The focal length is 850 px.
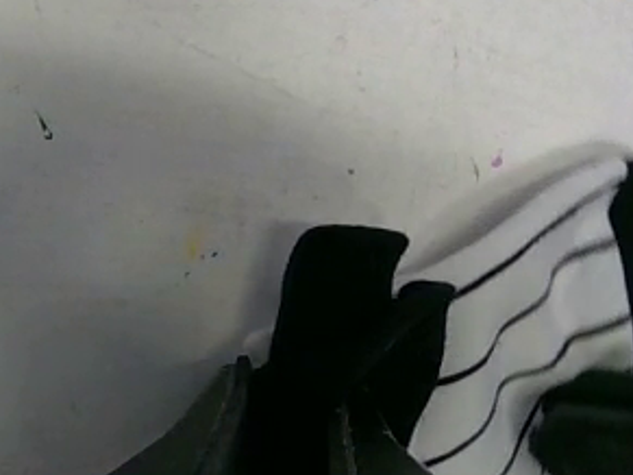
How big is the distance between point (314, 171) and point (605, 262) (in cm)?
9.2

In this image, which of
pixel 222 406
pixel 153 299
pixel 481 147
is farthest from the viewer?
pixel 481 147

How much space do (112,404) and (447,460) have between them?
0.260 ft

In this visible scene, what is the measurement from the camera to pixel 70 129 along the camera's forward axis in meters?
0.129

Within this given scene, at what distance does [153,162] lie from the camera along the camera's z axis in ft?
0.452

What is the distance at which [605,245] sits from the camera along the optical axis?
0.688ft

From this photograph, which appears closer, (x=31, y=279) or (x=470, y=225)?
(x=31, y=279)

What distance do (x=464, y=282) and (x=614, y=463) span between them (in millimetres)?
49

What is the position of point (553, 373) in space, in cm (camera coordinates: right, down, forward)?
(5.6, 3.2, 19.8)

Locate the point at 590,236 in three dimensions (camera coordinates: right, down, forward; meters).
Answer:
(0.066, 0.000, 0.205)

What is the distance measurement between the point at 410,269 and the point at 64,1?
0.085m

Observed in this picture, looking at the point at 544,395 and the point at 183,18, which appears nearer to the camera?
the point at 183,18

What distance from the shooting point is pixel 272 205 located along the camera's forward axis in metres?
0.153

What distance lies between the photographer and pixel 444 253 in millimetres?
181

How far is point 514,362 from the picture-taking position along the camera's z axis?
190mm

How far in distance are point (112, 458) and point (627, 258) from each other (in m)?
0.139

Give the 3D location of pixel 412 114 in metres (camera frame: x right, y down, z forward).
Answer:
(0.019, -0.024, 0.169)

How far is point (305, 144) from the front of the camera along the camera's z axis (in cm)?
15.5

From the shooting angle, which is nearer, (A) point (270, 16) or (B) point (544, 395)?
(A) point (270, 16)

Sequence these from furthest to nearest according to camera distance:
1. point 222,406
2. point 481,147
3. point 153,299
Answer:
1. point 481,147
2. point 153,299
3. point 222,406

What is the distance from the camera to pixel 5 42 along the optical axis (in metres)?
0.121

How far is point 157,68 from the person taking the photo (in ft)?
0.445
